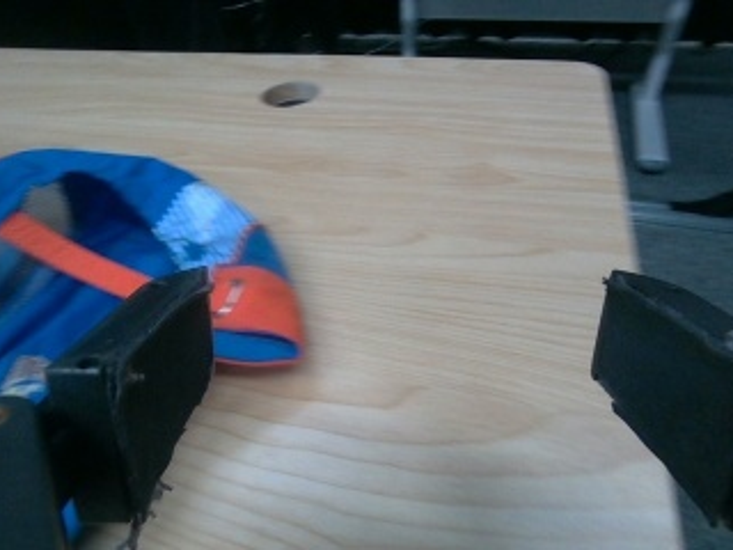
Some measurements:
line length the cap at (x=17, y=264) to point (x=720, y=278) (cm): 119.6
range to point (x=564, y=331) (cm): 22.3
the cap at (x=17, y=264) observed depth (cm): 25.4
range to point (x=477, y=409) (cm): 19.8
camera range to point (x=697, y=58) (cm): 178.0
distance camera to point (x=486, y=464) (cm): 18.2
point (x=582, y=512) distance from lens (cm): 16.8
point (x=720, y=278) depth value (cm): 103.2
